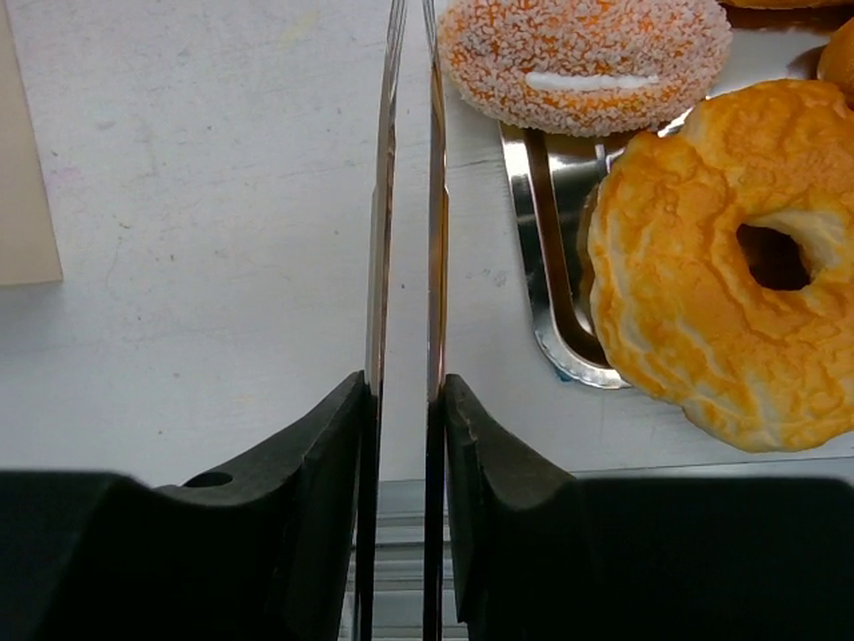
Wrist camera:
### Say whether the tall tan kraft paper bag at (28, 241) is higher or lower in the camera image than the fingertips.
higher

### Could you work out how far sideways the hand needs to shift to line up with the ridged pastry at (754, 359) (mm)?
127 right

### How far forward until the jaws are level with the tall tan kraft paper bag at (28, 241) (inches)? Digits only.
5.1

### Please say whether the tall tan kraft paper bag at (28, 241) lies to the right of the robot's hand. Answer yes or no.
no

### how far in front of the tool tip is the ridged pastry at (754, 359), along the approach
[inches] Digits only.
1.2

